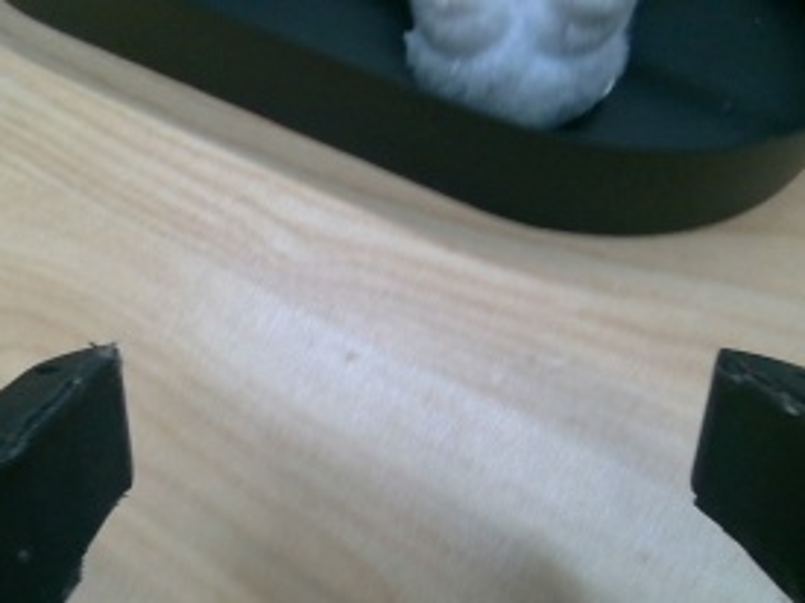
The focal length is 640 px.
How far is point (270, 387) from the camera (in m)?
0.139
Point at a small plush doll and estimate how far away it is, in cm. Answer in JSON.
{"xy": [522, 60], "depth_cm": 15.7}
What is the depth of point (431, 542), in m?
0.123
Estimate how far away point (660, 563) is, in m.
0.122
